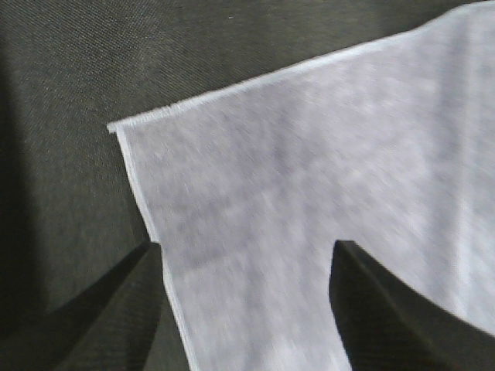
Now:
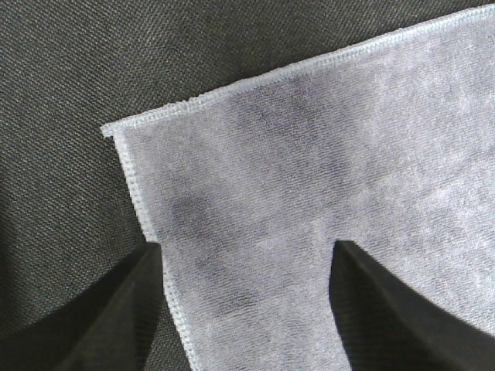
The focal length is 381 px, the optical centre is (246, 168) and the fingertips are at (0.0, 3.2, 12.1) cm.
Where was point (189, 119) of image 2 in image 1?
[171, 121]
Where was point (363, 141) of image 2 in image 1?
[299, 135]
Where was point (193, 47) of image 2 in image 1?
[174, 70]
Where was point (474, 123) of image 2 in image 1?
[377, 122]
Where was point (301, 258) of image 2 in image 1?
[256, 222]
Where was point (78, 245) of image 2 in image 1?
[86, 216]
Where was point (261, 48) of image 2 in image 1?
[223, 71]
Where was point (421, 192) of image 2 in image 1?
[342, 172]
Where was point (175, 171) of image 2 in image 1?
[161, 158]
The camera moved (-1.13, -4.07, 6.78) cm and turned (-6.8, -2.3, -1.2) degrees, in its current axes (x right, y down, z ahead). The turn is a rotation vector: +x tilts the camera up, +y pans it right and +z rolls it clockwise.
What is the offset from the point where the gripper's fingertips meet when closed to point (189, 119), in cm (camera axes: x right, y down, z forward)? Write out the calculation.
Match in image 1: (171, 121)
Lens distortion: small
With the camera's turn undone = (171, 121) rotated by (6.8, 2.3, 1.2) degrees = (187, 73)
Shift in y = 73 - 119 = -46 px
Pixels from centre = 73 - 168 = -95 px
Depth = (focal length * move down - pixels from centre * move ahead) / shift = (381 * (-4.07) - (-95) * 6.78) / (-46) = (-1550.67 - (-644.1)) / (-46) = -906.57 / (-46) = 19.7 cm
Right of the camera = (x - centre x) * depth / focal length = (189 - 246) * 19.7 / 381 = -2.9 cm
Down from the camera = (y - centre y) * depth / focal length = (119 - 168) * 19.7 / 381 = -2.5 cm
From the fingertips = (right, down, depth) - fingertips = (-2.9, -2.5, 19.7) - (0.0, 3.2, 12.1) = (-2.9, -5.7, 7.6) cm
Between the fingers? no
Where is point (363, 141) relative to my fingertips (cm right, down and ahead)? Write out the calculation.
Match in image 1: (299, 135)
Lens distortion: small
With the camera's turn undone = (299, 135) rotated by (6.8, 2.3, 1.2) degrees = (317, 90)
Shift in y = 90 - 141 = -51 px
Pixels from centre = 90 - 168 = -78 px
Depth = (focal length * move down - pixels from centre * move ahead) / shift = (381 * (-4.07) - (-78) * 6.78) / (-51) = (-1550.67 - (-528.84)) / (-51) = -1021.83 / (-51) = 20.0 cm
Right of the camera = (x - centre x) * depth / focal length = (363 - 246) * 20.0 / 381 = 6.1 cm
Down from the camera = (y - centre y) * depth / focal length = (141 - 168) * 20.0 / 381 = -1.4 cm
From the fingertips = (right, down, depth) - fingertips = (6.1, -1.4, 20.0) - (0.0, 3.2, 12.1) = (6.1, -4.6, 7.9) cm
Between the fingers? no
